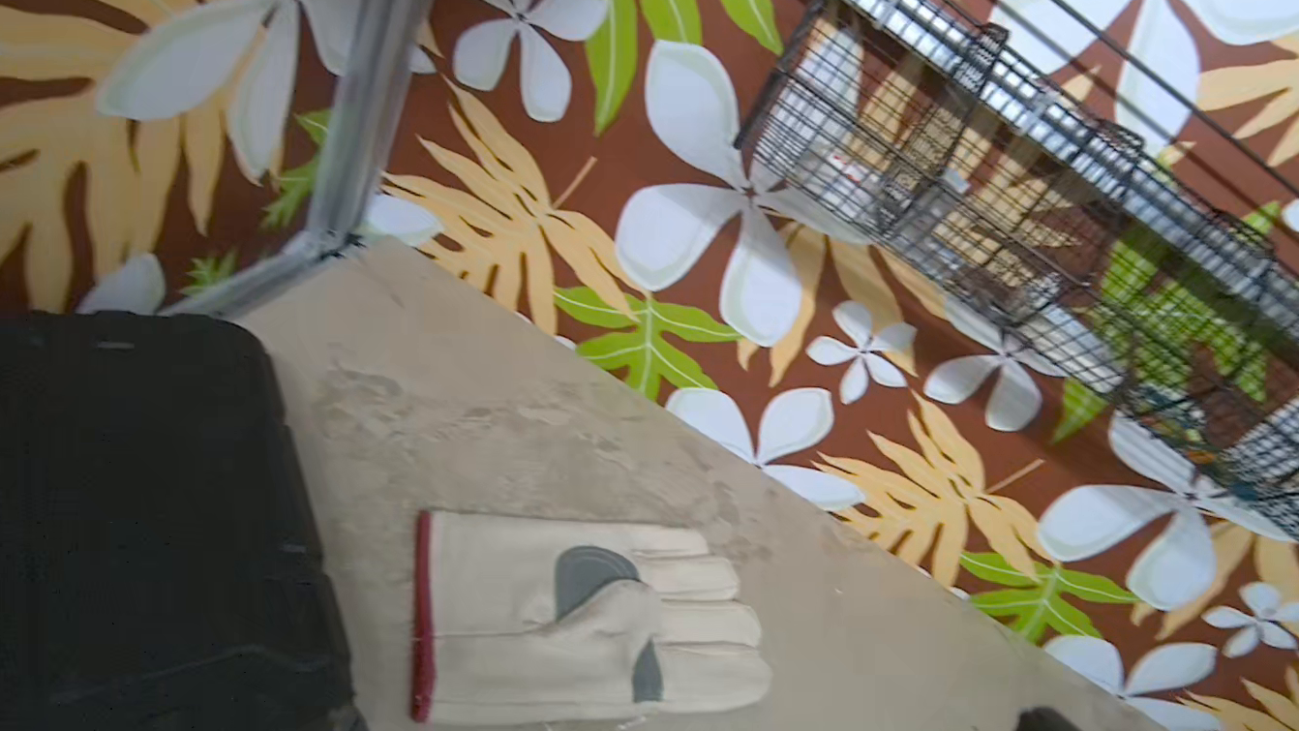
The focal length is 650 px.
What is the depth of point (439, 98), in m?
0.573
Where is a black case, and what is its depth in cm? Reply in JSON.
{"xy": [108, 652], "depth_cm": 24.3}
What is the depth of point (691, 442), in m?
0.642
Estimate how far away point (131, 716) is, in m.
0.234
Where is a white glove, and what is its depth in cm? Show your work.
Pixel: (573, 620)
Edge pixels: (590, 719), (596, 523)
Size in pixels = sqrt((596 - 590)^2 + (719 - 523)^2) = 196 px
Real size ≈ 13.2 cm
Depth = focal length * real size / size in pixels = 650 * 13.2 / 196 = 43.8 cm
